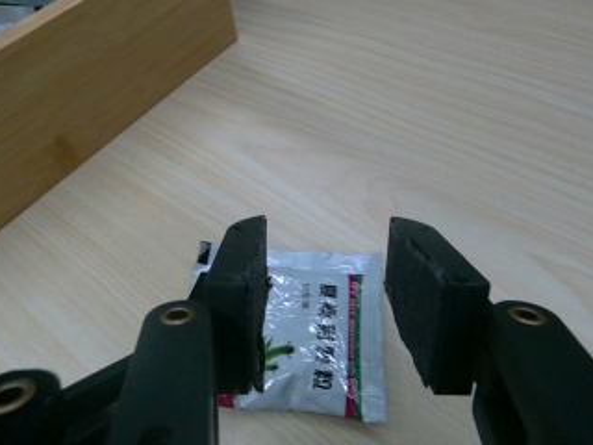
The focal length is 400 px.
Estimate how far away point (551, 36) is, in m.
0.264
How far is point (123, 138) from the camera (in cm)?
24.6
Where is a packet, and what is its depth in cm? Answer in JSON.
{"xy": [323, 317], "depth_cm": 16.2}
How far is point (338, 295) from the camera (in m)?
0.168
